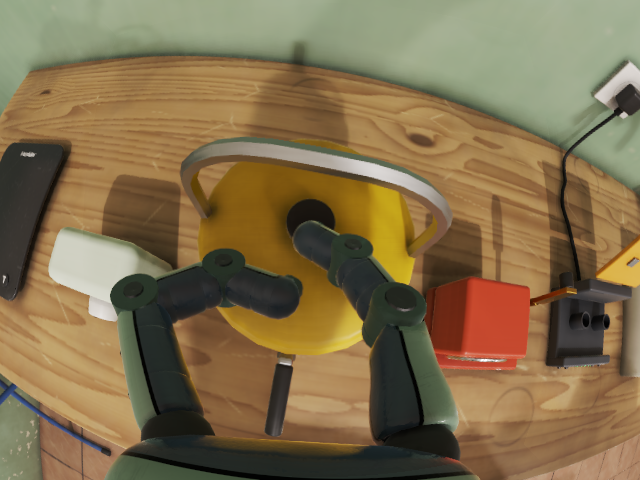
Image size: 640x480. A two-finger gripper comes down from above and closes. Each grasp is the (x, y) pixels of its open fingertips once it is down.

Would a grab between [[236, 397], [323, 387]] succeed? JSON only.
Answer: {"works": true}

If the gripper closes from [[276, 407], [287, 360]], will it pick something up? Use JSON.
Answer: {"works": false, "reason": "too_narrow"}

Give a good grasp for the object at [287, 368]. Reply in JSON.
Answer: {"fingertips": [[257, 383], [304, 392]]}

